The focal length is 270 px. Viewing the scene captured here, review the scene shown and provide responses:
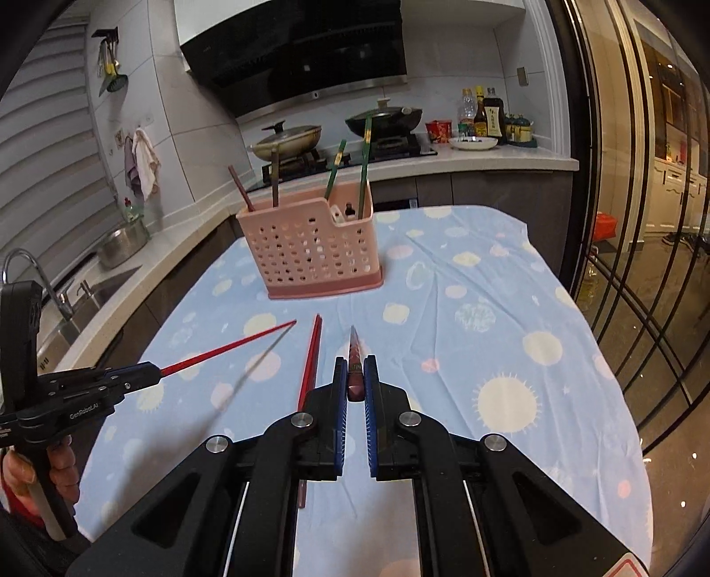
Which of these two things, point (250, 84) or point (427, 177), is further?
point (250, 84)

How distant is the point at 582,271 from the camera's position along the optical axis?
0.862m

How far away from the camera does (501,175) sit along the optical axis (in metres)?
0.767

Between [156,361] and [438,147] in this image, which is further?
[438,147]

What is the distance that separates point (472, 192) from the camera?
2.683 ft

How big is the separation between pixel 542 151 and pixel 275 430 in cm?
121.8

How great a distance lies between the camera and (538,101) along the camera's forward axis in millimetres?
735

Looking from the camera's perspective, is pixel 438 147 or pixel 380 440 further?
pixel 438 147

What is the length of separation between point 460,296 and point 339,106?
4.111 feet

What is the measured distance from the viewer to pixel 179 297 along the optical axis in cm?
65.8

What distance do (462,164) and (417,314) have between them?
0.665 meters

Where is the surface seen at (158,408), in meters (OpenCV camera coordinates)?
(-0.266, 0.148, 0.277)

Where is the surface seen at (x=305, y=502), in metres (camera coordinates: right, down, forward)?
(-0.042, 0.169, 0.179)

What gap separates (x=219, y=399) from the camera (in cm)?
28.0

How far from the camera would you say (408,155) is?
0.875m

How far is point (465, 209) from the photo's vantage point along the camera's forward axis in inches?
21.55

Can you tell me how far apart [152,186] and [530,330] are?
123.0 centimetres
